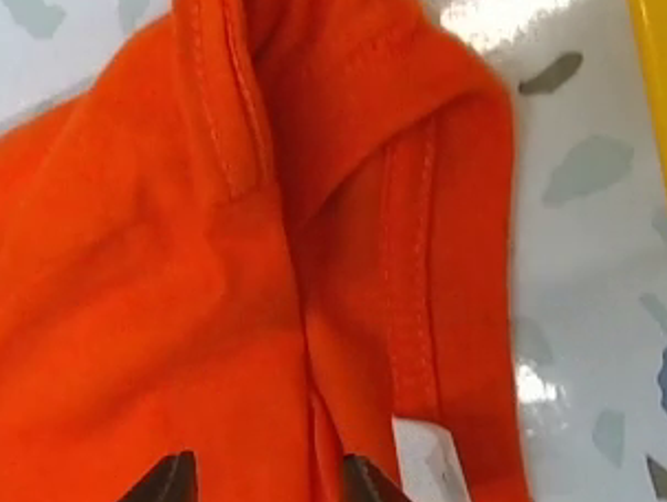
The estimated depth of the white neck tag at (432,470) from the camera is 21.2 cm.
The z-distance from the camera to the spot at (604,362) is 20.5 cm.
Depth-wise, of the spot at (236,42) and the spot at (331,364), the nearer is the spot at (236,42).
Of the pair the spot at (135,443) and the spot at (498,29), the one farther out is the spot at (135,443).
The camera is separated from the spot at (230,260) by 19.4 cm.
The actual distance between the spot at (498,29) and the white neck tag at (432,470) is close to 10.3 cm.
The depth of the spot at (353,71) is 19.3 cm.
